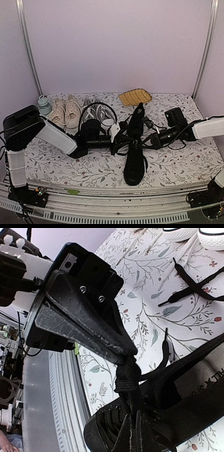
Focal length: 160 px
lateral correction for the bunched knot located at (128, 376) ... 0.004 m to the left
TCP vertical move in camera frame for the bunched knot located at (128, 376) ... Up
